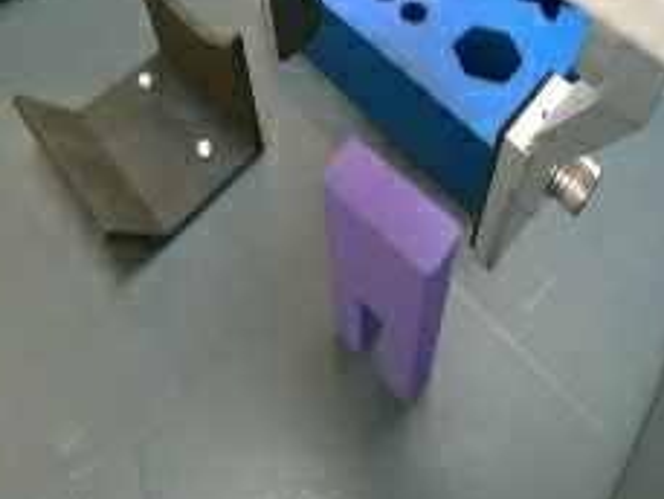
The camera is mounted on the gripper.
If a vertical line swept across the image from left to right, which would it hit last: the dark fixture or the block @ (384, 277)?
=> The block.
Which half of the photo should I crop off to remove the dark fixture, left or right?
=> Left.
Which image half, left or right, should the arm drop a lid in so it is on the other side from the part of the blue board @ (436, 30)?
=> Left.
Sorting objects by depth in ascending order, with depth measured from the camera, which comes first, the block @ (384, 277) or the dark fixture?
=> The block.
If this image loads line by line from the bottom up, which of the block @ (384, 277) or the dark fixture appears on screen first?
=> The block.
